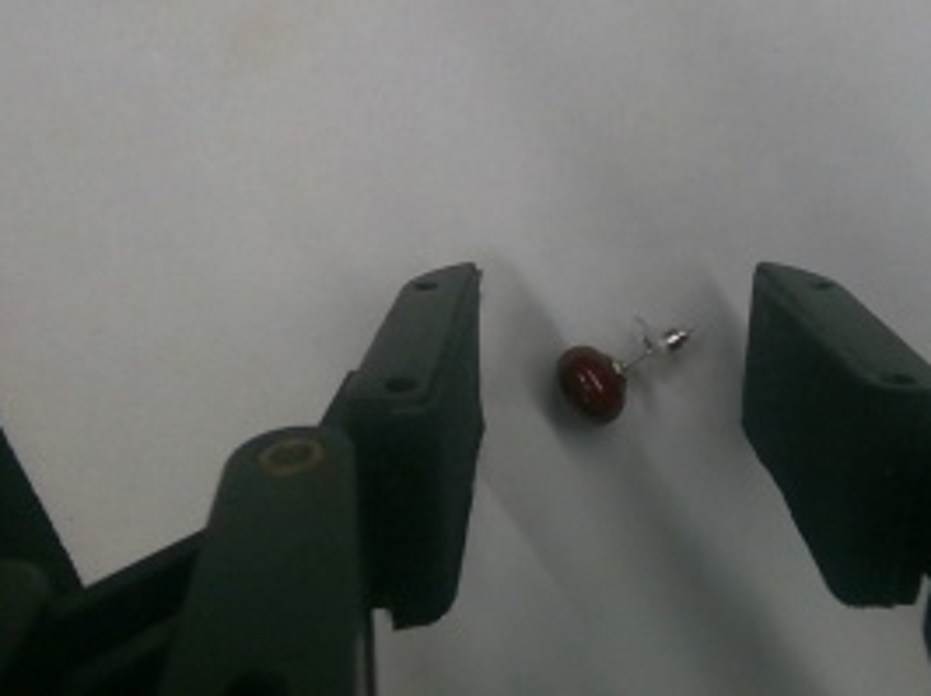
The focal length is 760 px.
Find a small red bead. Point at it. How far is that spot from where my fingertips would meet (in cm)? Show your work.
Where the fingertips would meet: pixel (594, 320), depth ≈ 11.2 cm
Small red bead: pixel (593, 386), depth ≈ 10.7 cm
Ahead = object depth - fingertip depth = 10.7 - 11.2 = -0.5 cm
Right of the fingertips ≈ -0.1 cm
Down from the fingertips ≈ 0.9 cm
Total distance = sqrt(ahead^2 + right^2 + down^2) = sqrt((-0.5)^2 + (-0.1)^2 + 0.9^2) = 1.0 cm
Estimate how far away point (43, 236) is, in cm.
11.4
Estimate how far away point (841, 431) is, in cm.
7.3
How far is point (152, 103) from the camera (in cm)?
11.7
